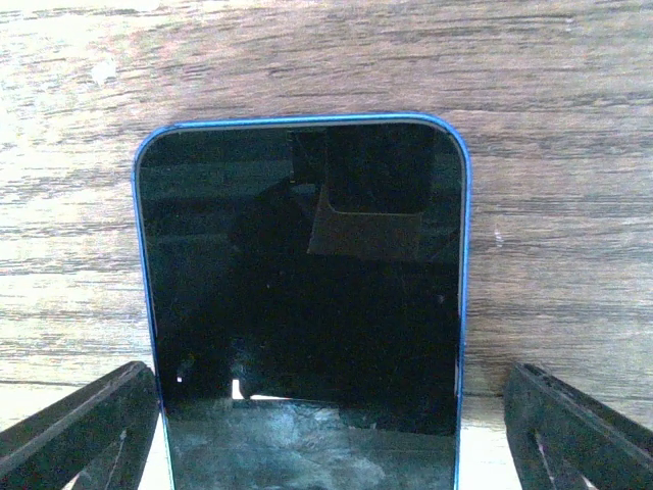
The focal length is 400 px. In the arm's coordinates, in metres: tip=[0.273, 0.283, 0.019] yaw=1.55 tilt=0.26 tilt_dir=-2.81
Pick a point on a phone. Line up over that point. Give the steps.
Phone: pixel (306, 306)
Spot straight below the gripper: (331, 388)
Offset right in the picture ≈ -0.005 m
Offset up in the picture ≈ 0.023 m
Picture right, in the arm's axes = (cos(yaw), sin(yaw)) = (cos(1.55), sin(1.55)) = (0.021, 1.000)
Picture up, in the arm's axes = (-sin(yaw), cos(yaw)) = (-1.000, 0.021)
Move = offset right · picture right + offset up · picture up = -0.005 · (0.021, 1.000) + 0.023 · (-1.000, 0.021) = (-0.023, -0.005) m
New position = tip + move = (0.273, 0.283) + (-0.023, -0.005) = (0.250, 0.278) m
Length of the move = √((-0.023)² + (-0.005)²) = 0.024 m
Already lined up (within 0.02 m)? 0.024 ≥ 0.02, so no
